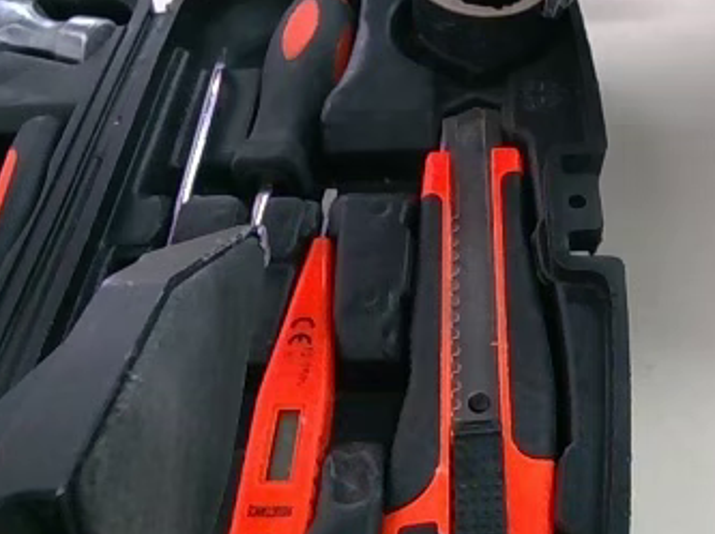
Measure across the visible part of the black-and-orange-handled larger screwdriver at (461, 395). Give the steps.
Actual size ≈ 3.4 cm
Opposite edges: (409, 389), (554, 406)
Size in the image = √((554 - 409)² + (406 - 389)²) = 146 px
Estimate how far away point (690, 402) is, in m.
0.215
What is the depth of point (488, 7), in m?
0.257
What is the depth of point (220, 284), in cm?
8.8
